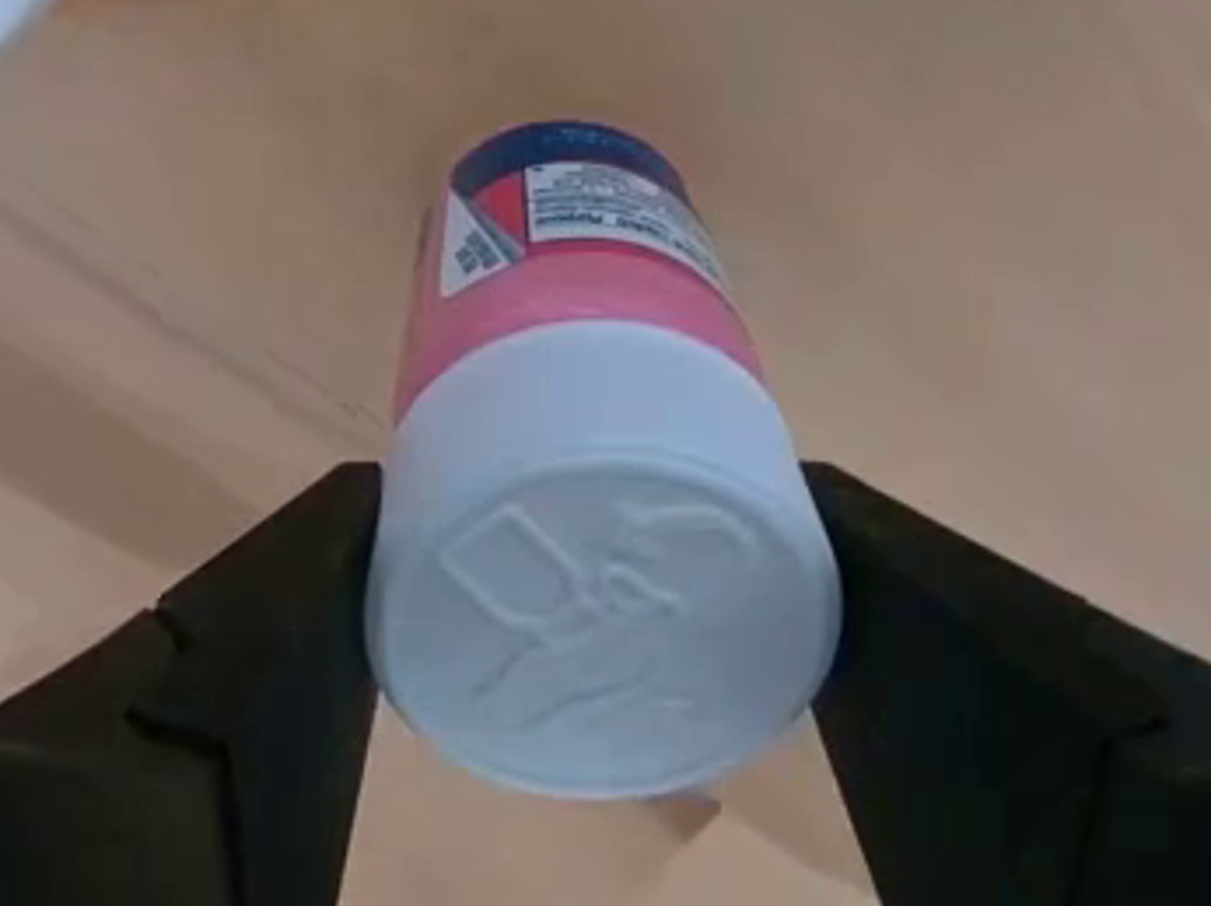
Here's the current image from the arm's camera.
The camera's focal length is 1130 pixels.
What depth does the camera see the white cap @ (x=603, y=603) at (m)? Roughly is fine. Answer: 0.09 m
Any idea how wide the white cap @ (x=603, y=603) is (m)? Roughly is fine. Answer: 0.03 m
